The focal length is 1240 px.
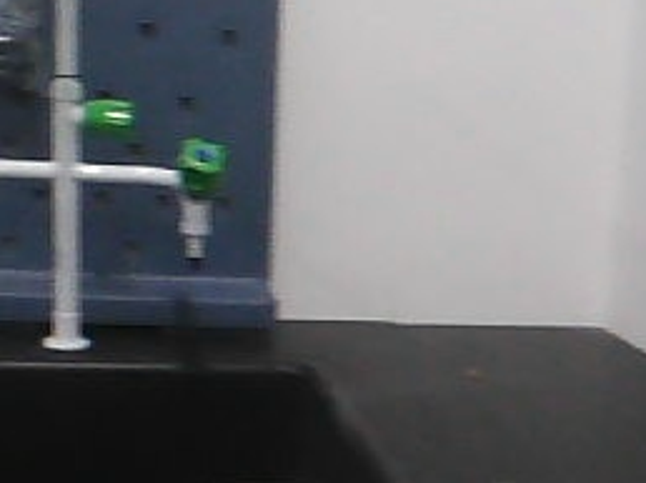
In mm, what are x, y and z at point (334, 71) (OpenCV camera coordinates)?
(14, -204, 1475)

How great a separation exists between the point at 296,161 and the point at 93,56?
269mm

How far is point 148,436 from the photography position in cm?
124.8

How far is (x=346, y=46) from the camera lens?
1.472 metres

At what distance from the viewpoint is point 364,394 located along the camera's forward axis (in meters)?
1.207

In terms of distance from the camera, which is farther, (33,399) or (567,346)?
(567,346)

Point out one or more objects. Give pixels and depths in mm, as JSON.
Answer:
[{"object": "black sink", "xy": [8, 436], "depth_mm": 1222}]

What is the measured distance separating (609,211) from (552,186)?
8.7 cm

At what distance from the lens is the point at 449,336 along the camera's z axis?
56.77 inches

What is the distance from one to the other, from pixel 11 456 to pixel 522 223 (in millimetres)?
691

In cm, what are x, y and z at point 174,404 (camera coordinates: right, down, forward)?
(-15.1, 16.6, 125.1)

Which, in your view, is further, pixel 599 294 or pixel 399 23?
pixel 599 294

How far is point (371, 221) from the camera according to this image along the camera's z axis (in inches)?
59.59

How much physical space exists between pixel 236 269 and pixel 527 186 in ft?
1.268

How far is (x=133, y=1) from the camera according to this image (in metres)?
1.381

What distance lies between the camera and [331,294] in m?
1.518

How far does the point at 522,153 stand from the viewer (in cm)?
153.7

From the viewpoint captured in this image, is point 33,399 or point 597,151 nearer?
point 33,399
